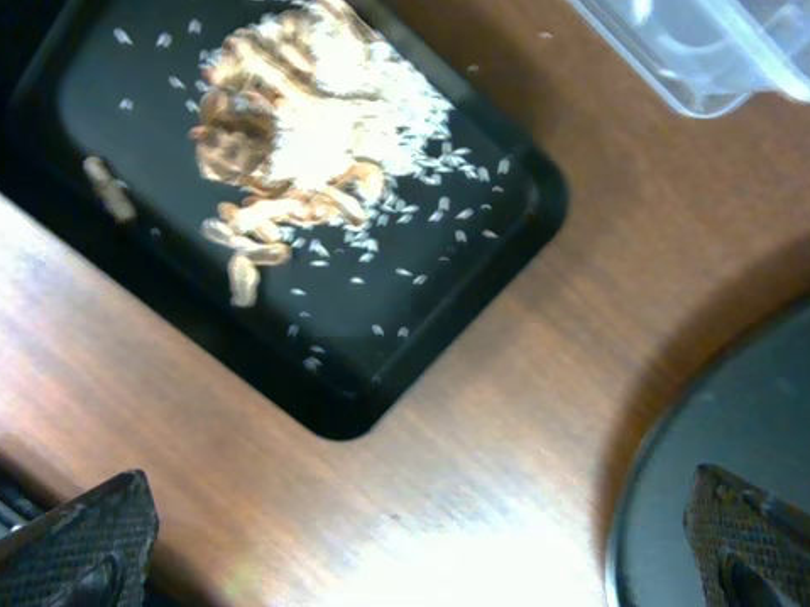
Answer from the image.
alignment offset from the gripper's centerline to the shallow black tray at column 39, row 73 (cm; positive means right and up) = [-20.5, 5.5]
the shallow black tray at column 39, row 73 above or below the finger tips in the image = above
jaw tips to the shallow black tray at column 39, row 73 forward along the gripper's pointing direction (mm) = 240
